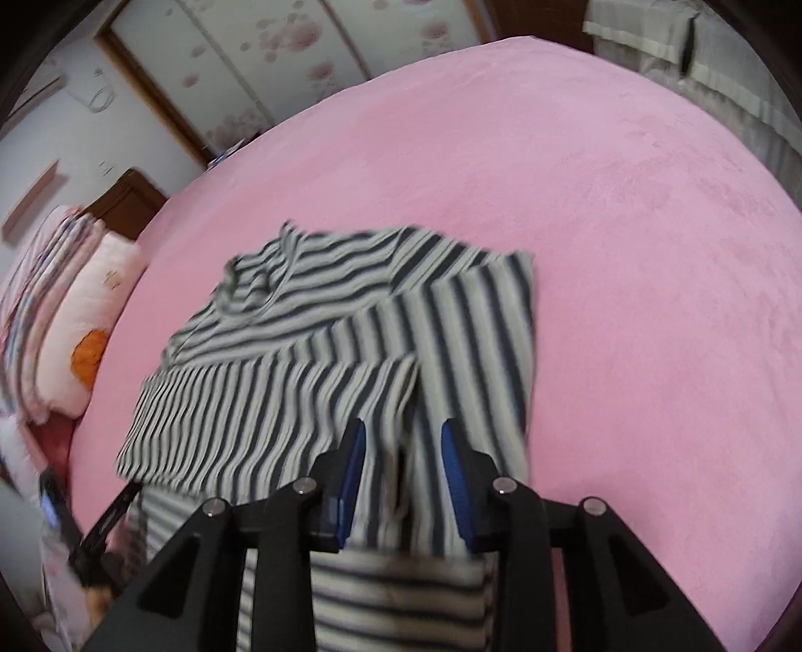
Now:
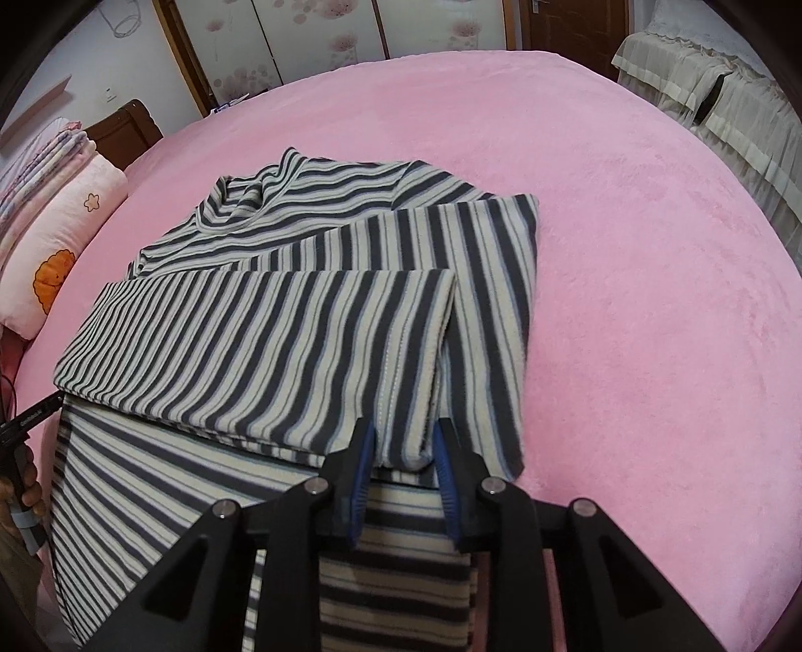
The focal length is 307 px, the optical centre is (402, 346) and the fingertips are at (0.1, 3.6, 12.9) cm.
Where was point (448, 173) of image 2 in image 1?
[439, 236]
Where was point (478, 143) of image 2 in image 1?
[467, 180]
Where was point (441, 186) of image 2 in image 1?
[434, 254]
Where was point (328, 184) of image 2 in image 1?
[327, 265]
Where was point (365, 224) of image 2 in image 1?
[367, 315]
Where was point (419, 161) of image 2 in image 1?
[409, 228]
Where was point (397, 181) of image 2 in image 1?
[391, 256]
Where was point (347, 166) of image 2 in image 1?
[341, 241]
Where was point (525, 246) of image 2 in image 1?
[520, 321]
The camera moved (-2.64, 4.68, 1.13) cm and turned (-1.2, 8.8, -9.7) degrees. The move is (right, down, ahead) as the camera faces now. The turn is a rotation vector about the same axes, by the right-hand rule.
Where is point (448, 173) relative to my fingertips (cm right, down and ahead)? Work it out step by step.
In image 1: (439, 236)
Lens distortion: too large to triangulate
Depth ≈ 20.1 cm
Right of the camera ≈ 3.4 cm
Down from the camera ≈ -12.9 cm
From the fingertips = (right, down, depth) - fingertips = (3.4, -12.9, 20.1) - (0.1, 3.6, 12.9) = (3.3, -16.5, 7.2) cm
Is that point where the fingertips would close? no
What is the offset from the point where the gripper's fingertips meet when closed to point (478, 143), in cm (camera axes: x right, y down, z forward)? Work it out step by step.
In image 1: (467, 180)
Lens distortion: too large to triangulate
Depth ≈ 24.1 cm
Right of the camera ≈ 7.3 cm
Down from the camera ≈ -19.5 cm
From the fingertips = (right, down, depth) - fingertips = (7.3, -19.5, 24.1) - (0.1, 3.6, 12.9) = (7.2, -23.1, 11.2) cm
Is that point where the fingertips would close? no
